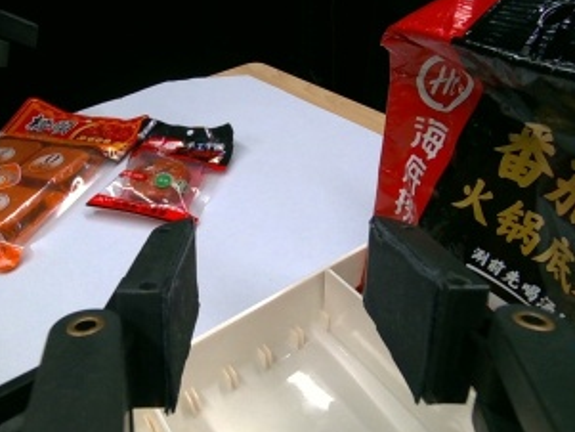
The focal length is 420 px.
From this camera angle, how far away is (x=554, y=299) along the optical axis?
0.160 meters

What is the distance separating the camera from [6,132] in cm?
48.3

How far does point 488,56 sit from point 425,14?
1.81 inches

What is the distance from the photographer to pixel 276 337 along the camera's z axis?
0.257 m

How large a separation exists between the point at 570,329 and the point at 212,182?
37.8cm

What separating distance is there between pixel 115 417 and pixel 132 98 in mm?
602

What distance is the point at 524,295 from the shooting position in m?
0.171

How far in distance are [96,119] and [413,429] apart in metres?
0.489

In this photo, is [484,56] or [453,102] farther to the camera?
[453,102]

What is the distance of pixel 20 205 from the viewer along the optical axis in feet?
1.184

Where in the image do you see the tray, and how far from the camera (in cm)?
(293,383), 25.5 cm

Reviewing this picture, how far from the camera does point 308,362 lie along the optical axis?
26.5 centimetres

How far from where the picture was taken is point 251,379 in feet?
0.832

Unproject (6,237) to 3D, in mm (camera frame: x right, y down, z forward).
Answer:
(-247, 19, 341)

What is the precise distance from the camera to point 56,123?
50.7 cm

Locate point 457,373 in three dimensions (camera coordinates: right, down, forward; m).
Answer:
(0.029, 0.027, 0.075)

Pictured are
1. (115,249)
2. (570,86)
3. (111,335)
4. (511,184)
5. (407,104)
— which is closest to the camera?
(111,335)

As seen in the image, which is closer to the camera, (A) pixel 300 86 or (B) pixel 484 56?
(B) pixel 484 56
